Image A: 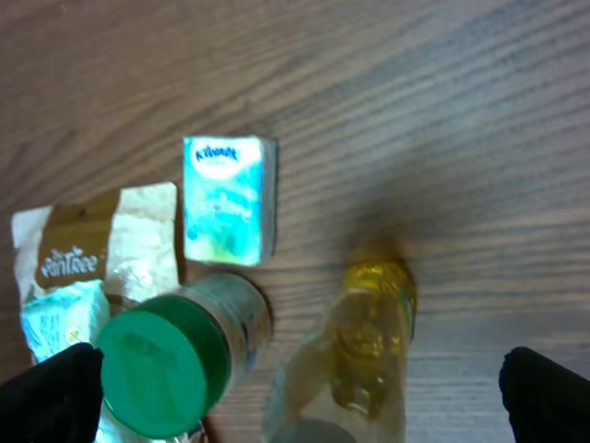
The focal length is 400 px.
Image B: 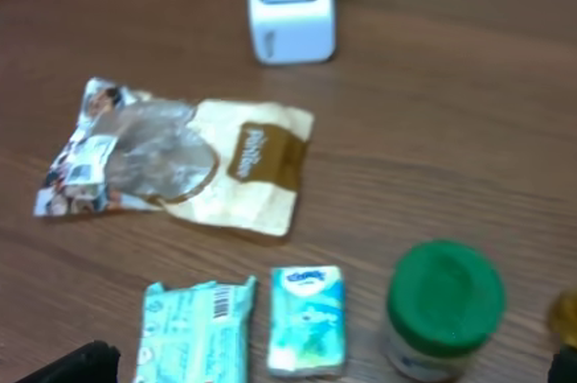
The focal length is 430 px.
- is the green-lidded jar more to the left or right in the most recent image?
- Right.
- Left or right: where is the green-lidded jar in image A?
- Left.
